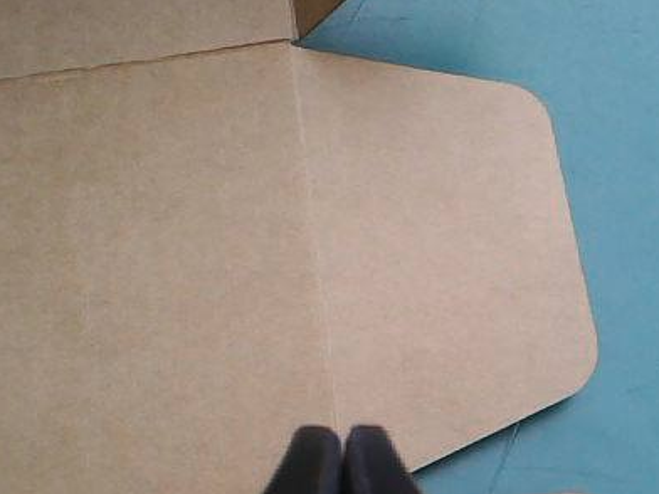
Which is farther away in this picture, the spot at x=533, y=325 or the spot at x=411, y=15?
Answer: The spot at x=411, y=15.
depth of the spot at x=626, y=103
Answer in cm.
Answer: 37.0 cm.
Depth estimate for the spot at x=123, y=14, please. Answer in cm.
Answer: 36.5 cm.
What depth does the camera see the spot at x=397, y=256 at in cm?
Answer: 33.2 cm.
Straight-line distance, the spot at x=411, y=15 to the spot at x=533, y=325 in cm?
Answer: 15.9 cm.
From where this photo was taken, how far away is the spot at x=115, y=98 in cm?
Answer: 35.0 cm.
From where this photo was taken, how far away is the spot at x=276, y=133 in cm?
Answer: 35.5 cm.
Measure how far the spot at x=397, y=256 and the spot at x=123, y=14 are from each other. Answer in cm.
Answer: 16.0 cm.
